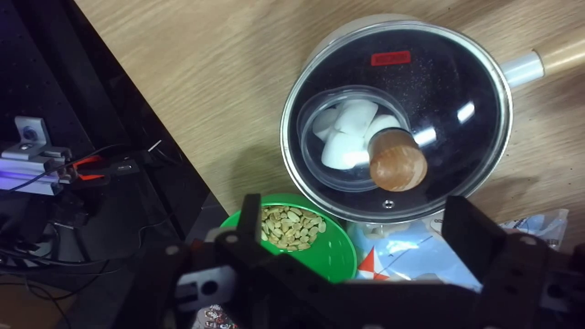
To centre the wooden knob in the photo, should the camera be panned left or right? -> Right.
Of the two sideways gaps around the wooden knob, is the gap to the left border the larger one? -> Yes.
